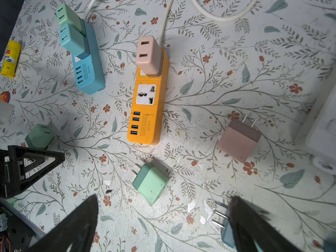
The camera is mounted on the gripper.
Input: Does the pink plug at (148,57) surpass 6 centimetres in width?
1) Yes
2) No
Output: 2
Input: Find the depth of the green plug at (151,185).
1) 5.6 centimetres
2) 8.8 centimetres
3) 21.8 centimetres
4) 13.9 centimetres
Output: 3
